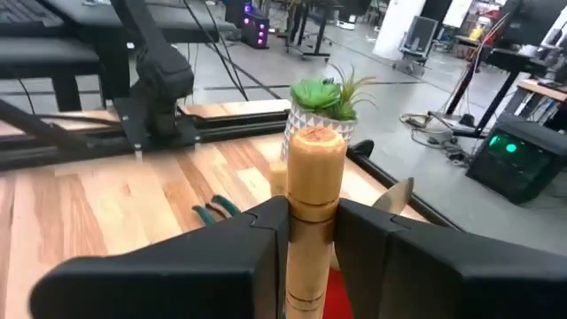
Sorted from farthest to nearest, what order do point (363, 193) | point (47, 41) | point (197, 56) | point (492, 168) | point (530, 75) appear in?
point (197, 56), point (530, 75), point (492, 168), point (47, 41), point (363, 193)

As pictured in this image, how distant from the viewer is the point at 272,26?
5.28 metres

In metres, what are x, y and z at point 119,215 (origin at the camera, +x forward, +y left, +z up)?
(0.394, 0.227, -0.075)

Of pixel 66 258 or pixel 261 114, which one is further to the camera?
pixel 261 114

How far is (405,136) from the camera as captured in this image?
311.9cm

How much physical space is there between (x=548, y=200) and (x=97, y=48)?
11.411ft

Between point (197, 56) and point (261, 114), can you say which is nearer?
point (261, 114)

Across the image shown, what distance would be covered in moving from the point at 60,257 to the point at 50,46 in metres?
0.60

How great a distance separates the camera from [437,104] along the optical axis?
4364 millimetres

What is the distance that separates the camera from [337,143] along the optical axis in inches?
3.39

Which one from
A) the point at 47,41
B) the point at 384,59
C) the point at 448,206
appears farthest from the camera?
the point at 384,59

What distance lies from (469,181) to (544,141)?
609 mm

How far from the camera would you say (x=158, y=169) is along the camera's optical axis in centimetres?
49.3

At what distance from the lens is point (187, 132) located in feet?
1.85

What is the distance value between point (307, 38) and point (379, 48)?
1.76 m

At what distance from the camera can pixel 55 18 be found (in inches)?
29.30

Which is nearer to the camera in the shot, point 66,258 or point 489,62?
point 66,258

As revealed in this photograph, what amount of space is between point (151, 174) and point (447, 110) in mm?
3861

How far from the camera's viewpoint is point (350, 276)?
0.08 meters

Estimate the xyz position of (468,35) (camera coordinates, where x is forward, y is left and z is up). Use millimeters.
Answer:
(2963, -1916, 1301)

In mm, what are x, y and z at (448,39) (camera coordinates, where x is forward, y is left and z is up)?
(5790, -3345, 2468)

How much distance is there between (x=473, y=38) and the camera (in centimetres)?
291.1

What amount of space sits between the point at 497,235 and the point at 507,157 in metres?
0.80
